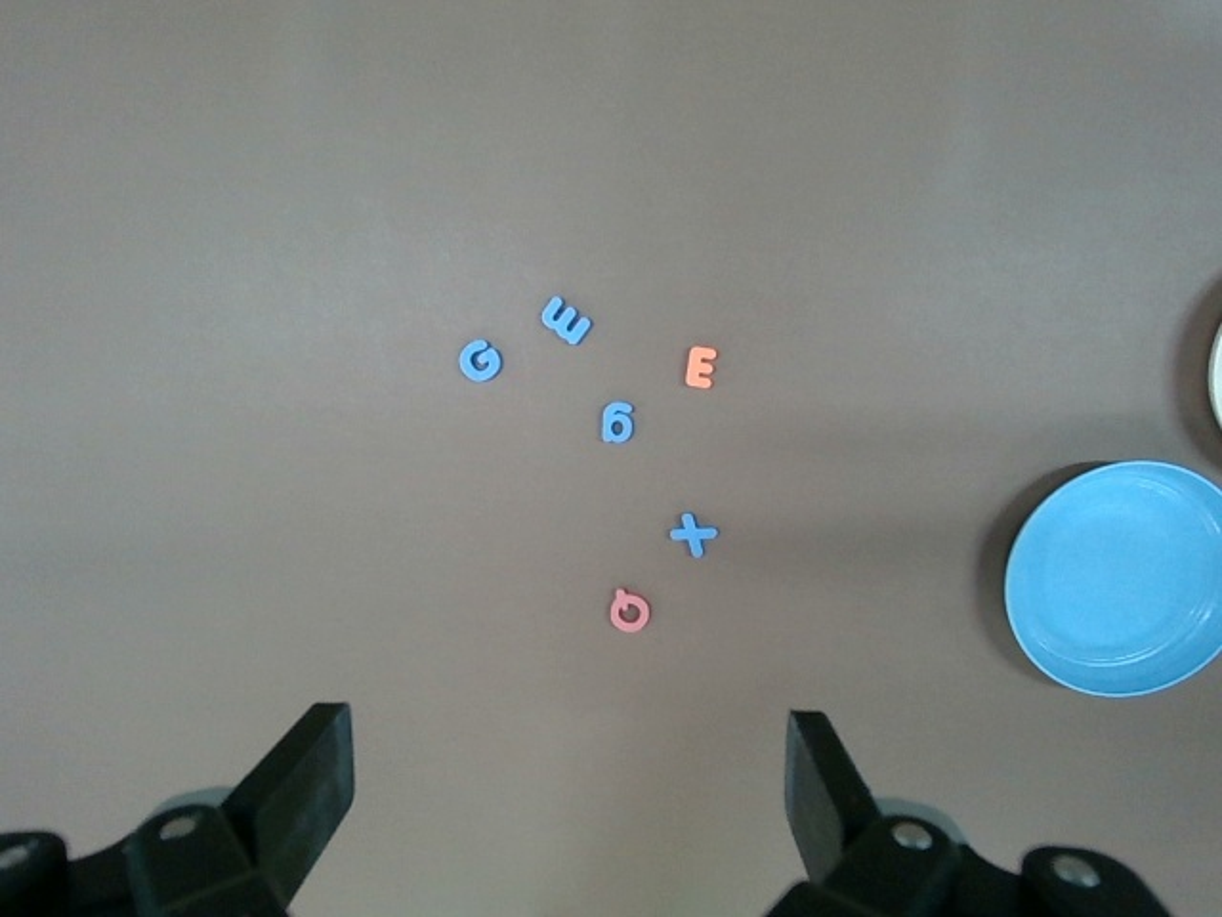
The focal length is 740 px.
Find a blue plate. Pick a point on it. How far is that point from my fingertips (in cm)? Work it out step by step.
Where the fingertips would meet: at (570, 746), depth ≈ 16.4 cm
Blue plate: at (1114, 574), depth ≈ 61.4 cm
Ahead = object depth - fingertip depth = 61.4 - 16.4 = 45.0 cm
Right of the fingertips ≈ 42.6 cm
Down from the fingertips ≈ 2.8 cm
Straight-line distance = sqrt(ahead^2 + right^2 + down^2) = sqrt(45.0^2 + 42.6^2 + 2.8^2) = 62.0 cm
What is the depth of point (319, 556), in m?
0.632
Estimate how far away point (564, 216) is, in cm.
58.9
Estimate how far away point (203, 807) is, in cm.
11.1
